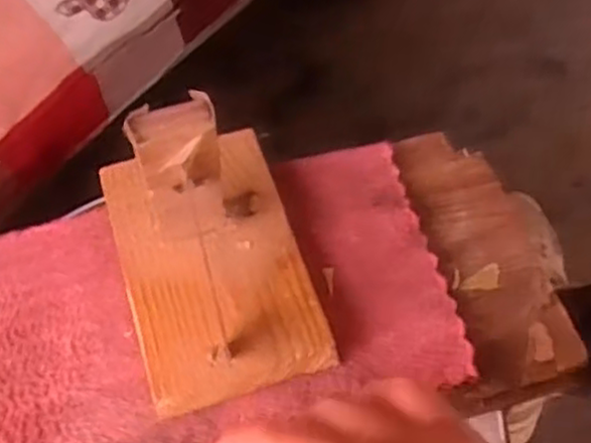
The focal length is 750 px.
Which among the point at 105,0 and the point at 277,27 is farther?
the point at 277,27

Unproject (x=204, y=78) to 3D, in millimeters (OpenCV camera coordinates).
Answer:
(-105, -167, 876)

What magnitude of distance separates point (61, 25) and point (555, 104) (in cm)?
62.6

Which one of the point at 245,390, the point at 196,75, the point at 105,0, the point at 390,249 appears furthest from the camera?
the point at 196,75

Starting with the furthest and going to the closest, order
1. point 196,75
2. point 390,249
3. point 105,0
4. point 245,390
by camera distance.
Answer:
point 196,75 → point 105,0 → point 390,249 → point 245,390

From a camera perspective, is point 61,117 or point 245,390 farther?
point 61,117

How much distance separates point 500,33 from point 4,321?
2.356 feet

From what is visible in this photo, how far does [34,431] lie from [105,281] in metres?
0.083

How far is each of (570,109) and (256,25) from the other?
382 mm

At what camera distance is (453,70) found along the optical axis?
0.880 metres

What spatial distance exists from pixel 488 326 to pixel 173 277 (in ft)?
0.531

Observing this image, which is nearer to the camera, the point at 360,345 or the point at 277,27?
the point at 360,345

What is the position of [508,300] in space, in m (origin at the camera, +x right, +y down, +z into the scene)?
(0.111, 0.041, 0.394)

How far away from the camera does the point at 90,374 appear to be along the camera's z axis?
1.231 feet

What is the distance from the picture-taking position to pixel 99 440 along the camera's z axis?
355 mm

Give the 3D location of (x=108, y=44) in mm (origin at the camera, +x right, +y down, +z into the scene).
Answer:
(-116, -109, 465)

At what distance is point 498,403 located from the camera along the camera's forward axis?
373mm

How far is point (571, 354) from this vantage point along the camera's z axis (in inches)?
14.75

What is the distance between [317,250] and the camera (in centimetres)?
40.3

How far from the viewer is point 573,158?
2.799 ft

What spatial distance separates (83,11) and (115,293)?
174mm

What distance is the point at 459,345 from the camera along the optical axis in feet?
1.230

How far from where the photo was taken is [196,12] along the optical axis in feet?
1.734
